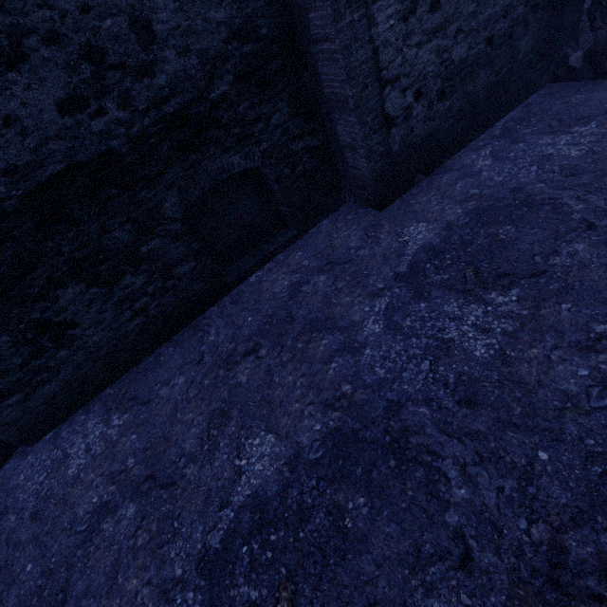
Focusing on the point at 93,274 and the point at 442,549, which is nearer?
the point at 442,549

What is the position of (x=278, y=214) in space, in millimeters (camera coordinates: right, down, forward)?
(-424, -1497, 5125)

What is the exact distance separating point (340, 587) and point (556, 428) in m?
1.85

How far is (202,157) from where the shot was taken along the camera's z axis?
3.78 m

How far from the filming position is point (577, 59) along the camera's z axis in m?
4.95

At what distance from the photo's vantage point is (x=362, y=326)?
134 inches

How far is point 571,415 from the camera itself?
216 cm

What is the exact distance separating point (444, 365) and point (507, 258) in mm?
1487

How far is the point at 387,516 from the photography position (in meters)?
2.18

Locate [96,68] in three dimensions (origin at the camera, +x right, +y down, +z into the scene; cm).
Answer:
(-200, -226, 293)

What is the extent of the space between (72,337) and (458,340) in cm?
452

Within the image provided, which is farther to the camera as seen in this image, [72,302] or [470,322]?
[72,302]

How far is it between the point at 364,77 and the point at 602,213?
302 centimetres

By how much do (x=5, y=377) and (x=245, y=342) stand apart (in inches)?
113

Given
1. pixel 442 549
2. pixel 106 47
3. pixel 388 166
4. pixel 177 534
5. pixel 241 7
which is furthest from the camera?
pixel 388 166

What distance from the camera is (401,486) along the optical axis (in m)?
2.27

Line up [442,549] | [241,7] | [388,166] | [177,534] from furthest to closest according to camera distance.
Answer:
1. [388,166]
2. [241,7]
3. [177,534]
4. [442,549]

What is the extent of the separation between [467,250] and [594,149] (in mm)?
2269

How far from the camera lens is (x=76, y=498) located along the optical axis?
3.33 m

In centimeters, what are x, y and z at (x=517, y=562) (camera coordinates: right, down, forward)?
(127, 154, 180)

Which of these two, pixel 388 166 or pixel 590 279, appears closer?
pixel 590 279

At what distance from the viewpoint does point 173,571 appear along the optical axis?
2.48 meters

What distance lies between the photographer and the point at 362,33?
3404 mm
